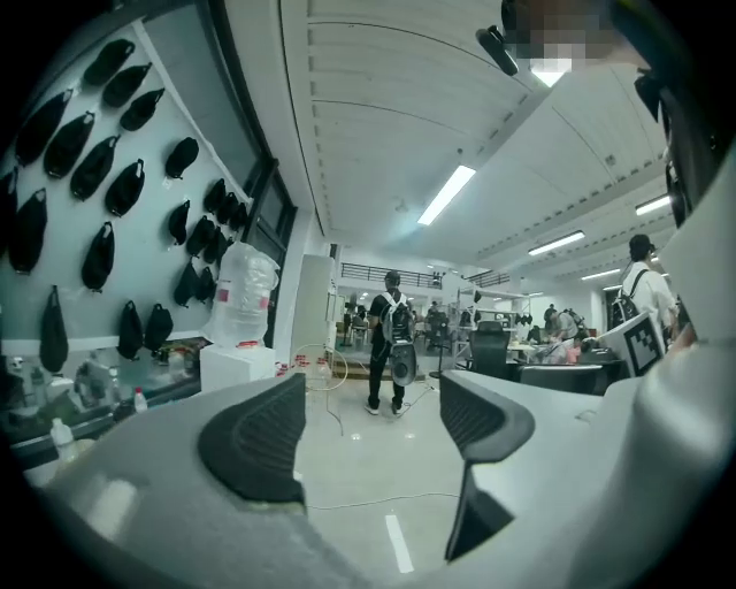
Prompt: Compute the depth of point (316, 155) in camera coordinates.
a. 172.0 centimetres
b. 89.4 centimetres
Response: a.

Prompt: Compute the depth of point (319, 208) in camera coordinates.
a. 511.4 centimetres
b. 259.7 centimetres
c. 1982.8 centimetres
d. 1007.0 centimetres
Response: b.

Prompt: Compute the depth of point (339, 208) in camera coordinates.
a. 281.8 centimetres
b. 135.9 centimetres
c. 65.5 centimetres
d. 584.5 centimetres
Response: a.

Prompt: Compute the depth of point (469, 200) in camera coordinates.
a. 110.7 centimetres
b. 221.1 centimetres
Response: b.

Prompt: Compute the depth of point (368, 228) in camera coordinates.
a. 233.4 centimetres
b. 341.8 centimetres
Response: b.

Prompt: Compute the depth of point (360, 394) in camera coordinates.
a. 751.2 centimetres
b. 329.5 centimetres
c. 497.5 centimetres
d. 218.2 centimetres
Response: d.

